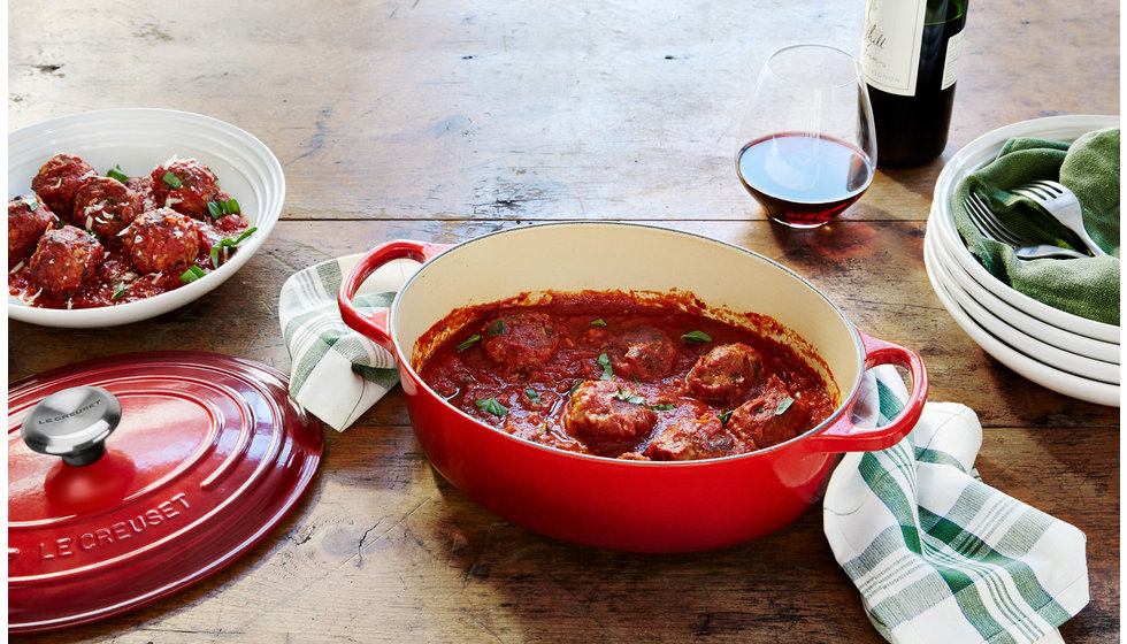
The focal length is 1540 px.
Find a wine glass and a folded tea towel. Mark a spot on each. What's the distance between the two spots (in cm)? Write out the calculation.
Wine glass: pixel (807, 136), depth ≈ 122.7 cm
Folded tea towel: pixel (1035, 224), depth ≈ 117.0 cm
Difference across the image ≈ 18.0 cm
Depth difference = 122.7 − 117.0 = 5.7 cm
Total distance = √(difference across the image² + depth difference²) = √(18.0² + 5.7²) = 18.9 cm
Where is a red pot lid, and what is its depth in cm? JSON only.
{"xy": [144, 478], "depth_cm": 101.0}
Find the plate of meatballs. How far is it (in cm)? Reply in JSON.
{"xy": [132, 214], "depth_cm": 119.2}
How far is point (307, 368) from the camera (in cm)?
107.7
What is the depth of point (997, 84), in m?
1.476
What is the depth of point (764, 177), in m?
1.238
